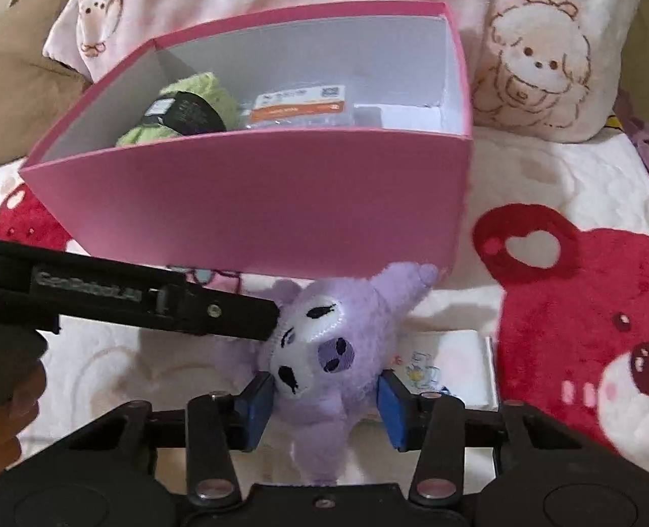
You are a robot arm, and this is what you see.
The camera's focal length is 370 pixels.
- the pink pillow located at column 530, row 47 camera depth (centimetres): 24.1
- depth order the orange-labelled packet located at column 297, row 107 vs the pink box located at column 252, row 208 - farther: orange-labelled packet
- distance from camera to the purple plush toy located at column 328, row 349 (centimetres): 13.5
